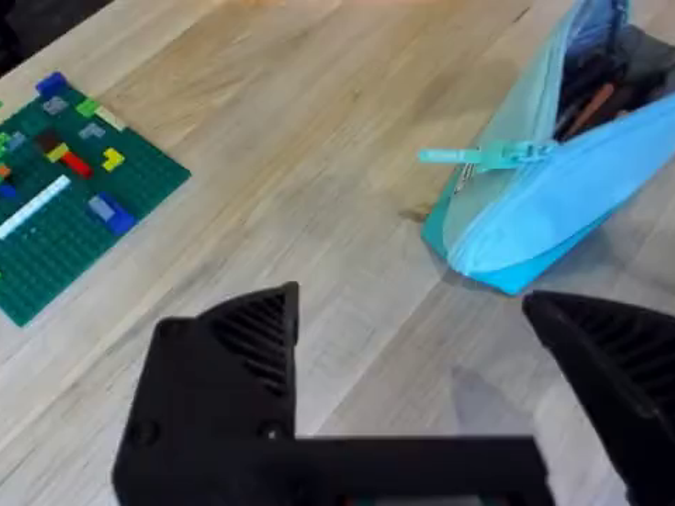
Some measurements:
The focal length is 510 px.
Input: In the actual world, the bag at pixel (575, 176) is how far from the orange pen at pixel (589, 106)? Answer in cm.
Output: roughly 10.6 cm
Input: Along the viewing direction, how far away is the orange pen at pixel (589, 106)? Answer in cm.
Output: Close to 37.2 cm.
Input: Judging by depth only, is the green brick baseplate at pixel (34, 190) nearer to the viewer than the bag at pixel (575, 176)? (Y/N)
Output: N
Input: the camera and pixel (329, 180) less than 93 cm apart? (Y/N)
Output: Y
